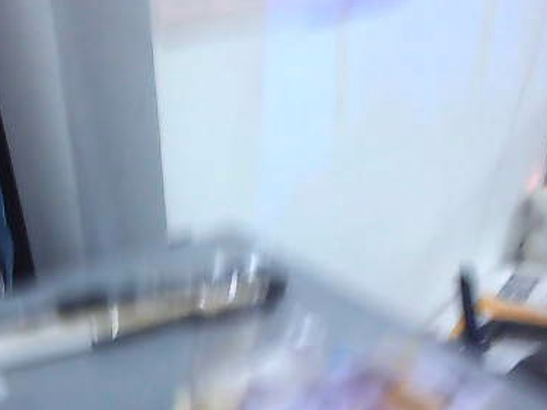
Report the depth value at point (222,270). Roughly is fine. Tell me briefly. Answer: From the viewpoint of this photo, point (222,270) is 38 cm away.
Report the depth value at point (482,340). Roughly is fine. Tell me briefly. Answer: From the viewpoint of this photo, point (482,340) is 48 cm away.
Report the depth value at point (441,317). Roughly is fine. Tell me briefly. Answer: From the viewpoint of this photo, point (441,317) is 86 cm away.
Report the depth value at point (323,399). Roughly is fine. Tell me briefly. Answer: From the viewpoint of this photo, point (323,399) is 18 cm away.
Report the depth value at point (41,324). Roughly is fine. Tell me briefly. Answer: From the viewpoint of this photo, point (41,324) is 33 cm away.
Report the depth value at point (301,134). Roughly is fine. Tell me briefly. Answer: From the viewpoint of this photo, point (301,134) is 63 cm away.
